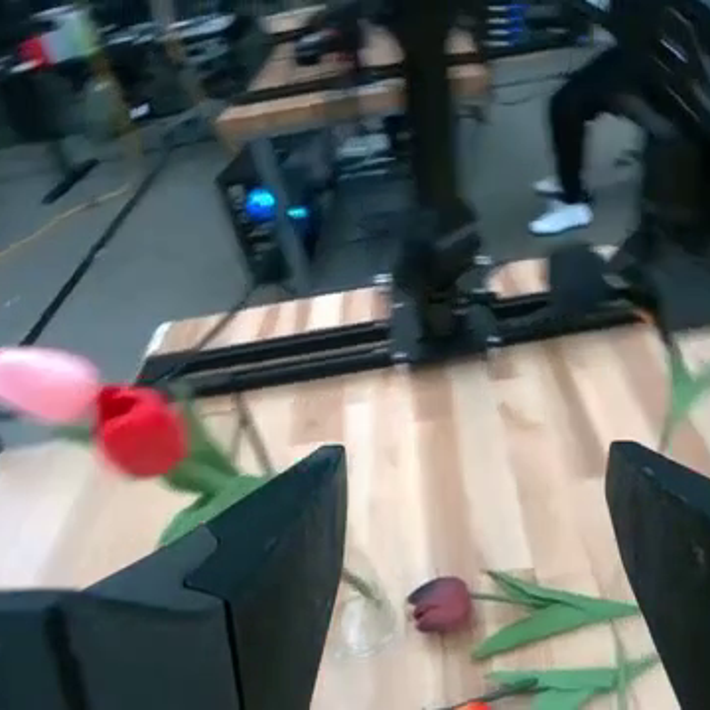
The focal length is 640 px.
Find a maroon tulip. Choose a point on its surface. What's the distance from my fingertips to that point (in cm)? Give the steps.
Where the fingertips would meet: at (483, 472), depth: about 11.0 cm
Maroon tulip: at (440, 604), depth: about 46.3 cm
Forward = object depth - fingertip depth = 46.3 - 11.0 = 35.3 cm
Right of the fingertips: about 0.2 cm
Down from the fingertips: about 15.8 cm
Straight-line distance = sqrt(forward^2 + right^2 + down^2) = sqrt(35.3^2 + 0.2^2 + 15.8^2) = 38.7 cm
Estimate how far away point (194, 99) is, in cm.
432.2
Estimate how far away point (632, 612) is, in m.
0.461
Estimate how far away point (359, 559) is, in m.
0.542
